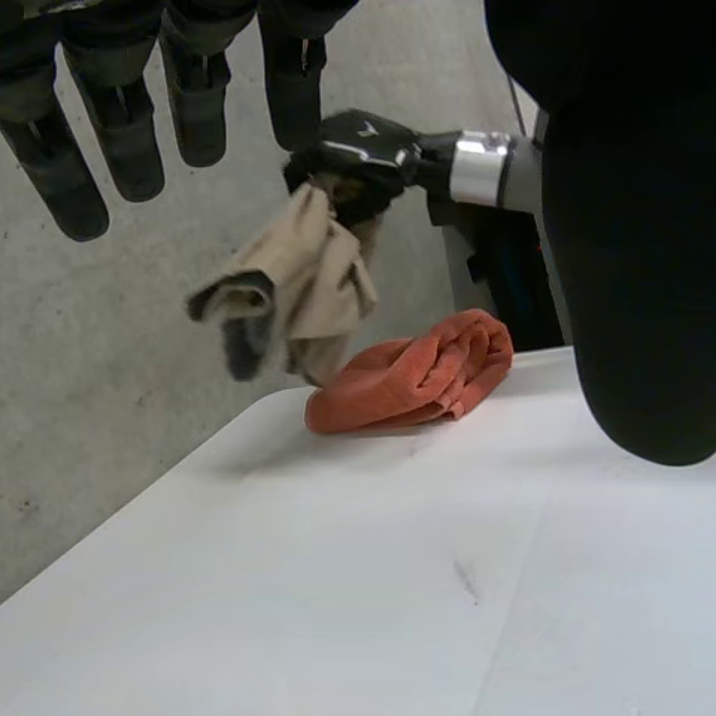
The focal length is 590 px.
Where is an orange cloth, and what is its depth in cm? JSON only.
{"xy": [407, 381], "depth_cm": 61.6}
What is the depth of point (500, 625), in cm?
35.7
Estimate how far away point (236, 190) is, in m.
1.035
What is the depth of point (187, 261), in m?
0.920
